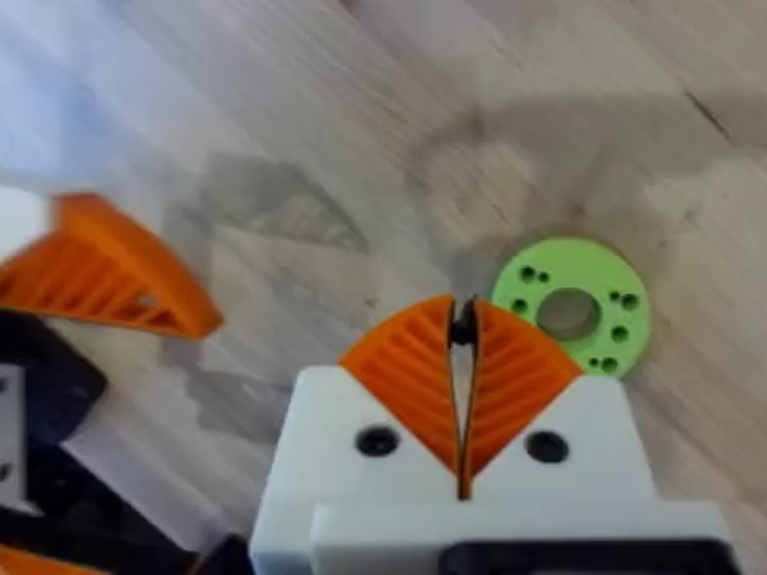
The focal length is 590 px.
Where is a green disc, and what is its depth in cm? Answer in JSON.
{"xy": [571, 288], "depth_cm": 33.7}
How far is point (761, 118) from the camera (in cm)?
30.6
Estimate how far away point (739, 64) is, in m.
0.301
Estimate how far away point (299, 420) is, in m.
0.121
